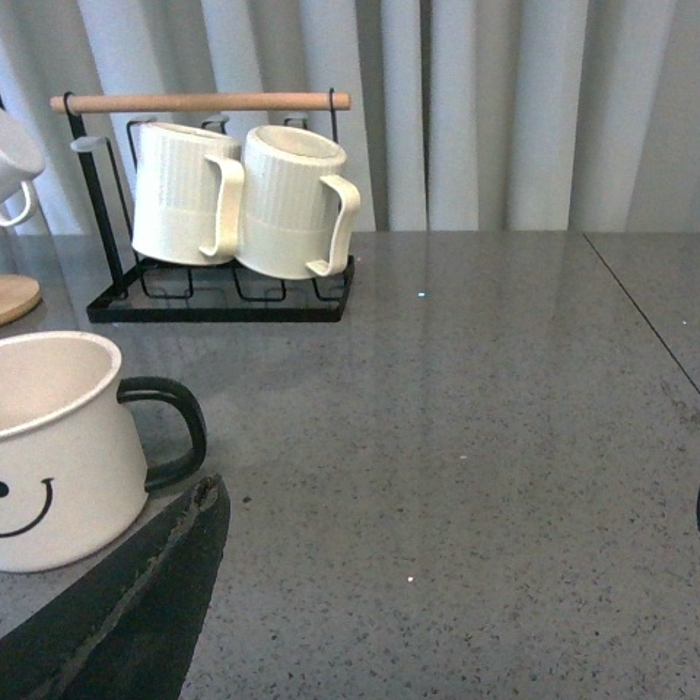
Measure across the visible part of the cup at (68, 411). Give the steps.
Actual size ≈ 11.5 cm
Edges: (68, 331), (68, 562)
Apparent size = 562 − 331 = 231 px
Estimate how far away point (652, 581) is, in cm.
27.1
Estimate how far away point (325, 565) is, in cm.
28.0
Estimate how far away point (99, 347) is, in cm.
29.3
